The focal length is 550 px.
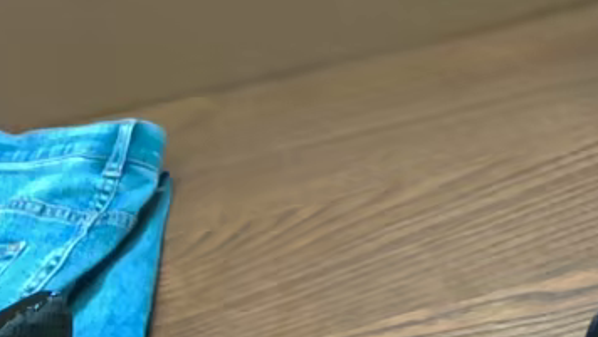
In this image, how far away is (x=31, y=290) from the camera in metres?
0.33

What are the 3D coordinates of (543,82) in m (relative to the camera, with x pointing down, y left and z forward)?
(-0.079, -0.225, 0.484)

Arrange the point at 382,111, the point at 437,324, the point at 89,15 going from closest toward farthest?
1. the point at 437,324
2. the point at 382,111
3. the point at 89,15

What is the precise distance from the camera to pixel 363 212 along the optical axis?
1.283 feet

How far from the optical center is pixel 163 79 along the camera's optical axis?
0.61 metres

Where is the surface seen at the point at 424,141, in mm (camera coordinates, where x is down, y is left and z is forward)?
(-23, -104, 448)

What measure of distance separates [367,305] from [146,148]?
0.21 meters

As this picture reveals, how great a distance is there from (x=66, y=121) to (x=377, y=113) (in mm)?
359

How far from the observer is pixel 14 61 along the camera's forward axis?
0.58 metres

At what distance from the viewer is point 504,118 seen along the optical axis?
0.45 metres

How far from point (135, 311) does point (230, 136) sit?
8.93 inches

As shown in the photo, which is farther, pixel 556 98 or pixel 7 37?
pixel 7 37

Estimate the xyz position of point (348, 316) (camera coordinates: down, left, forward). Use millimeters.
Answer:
(84, -29, 317)

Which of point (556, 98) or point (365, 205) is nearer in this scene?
point (365, 205)

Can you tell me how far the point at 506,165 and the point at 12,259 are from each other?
344 mm

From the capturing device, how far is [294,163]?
18.24 inches

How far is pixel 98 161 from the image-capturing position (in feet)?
1.35

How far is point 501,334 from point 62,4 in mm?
501

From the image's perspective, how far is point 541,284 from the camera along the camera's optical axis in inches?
11.95

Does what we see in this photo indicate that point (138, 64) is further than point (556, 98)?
Yes

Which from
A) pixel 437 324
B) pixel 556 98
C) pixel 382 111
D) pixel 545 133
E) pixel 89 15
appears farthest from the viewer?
pixel 89 15

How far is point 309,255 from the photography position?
0.36 meters

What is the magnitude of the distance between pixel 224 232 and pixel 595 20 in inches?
18.21
